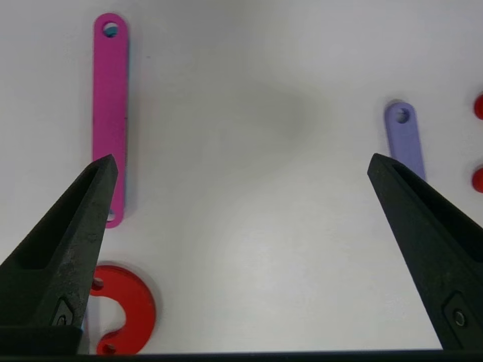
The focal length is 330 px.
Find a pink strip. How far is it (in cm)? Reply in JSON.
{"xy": [111, 47], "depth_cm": 19.9}
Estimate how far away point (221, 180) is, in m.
0.22
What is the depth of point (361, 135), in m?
0.22
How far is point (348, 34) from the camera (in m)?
0.21
